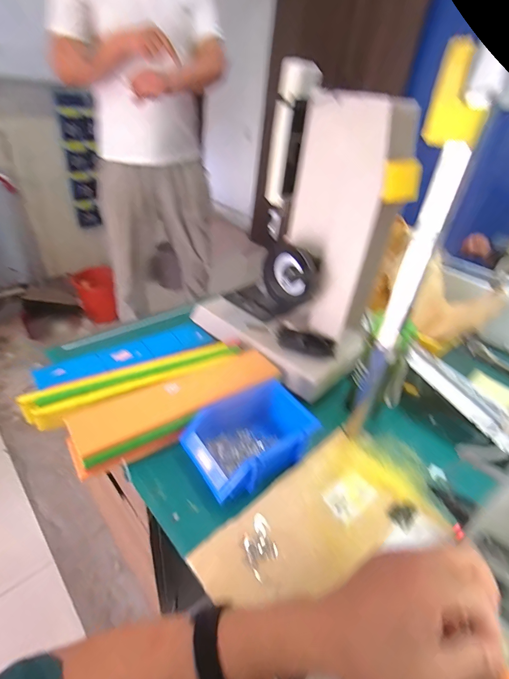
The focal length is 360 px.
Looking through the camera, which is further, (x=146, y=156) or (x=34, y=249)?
(x=34, y=249)

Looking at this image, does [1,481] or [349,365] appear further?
[1,481]

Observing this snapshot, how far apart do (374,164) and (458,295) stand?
18.28 inches

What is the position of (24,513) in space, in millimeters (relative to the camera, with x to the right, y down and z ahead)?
(-754, 571, 1165)

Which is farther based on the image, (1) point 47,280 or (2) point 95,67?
(1) point 47,280

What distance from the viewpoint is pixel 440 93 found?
1.081ft

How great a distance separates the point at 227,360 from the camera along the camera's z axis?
2.198 feet

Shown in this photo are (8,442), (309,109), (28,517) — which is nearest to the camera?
(309,109)

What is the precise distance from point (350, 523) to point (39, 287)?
7.633ft

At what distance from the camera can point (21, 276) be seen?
7.157 feet

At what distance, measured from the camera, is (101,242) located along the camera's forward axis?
2381mm

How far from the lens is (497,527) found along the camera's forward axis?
0.40 m

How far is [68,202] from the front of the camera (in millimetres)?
2234

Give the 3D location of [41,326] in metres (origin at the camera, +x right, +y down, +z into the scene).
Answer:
(-1.354, -0.085, 2.255)

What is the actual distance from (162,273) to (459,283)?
1981 mm

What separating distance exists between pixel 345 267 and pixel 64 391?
0.51 meters

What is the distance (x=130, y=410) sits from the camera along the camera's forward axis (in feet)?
1.88

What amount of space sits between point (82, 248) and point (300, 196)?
215.4cm

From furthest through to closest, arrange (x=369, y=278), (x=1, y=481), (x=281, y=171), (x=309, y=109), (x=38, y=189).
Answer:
(x=38, y=189) > (x=1, y=481) > (x=369, y=278) > (x=281, y=171) > (x=309, y=109)

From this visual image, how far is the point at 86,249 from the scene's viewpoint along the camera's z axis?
2407mm

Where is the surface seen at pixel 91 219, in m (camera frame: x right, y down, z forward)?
(-1.017, -0.751, 2.218)

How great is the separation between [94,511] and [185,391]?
0.88 m

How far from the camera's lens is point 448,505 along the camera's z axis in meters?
0.50
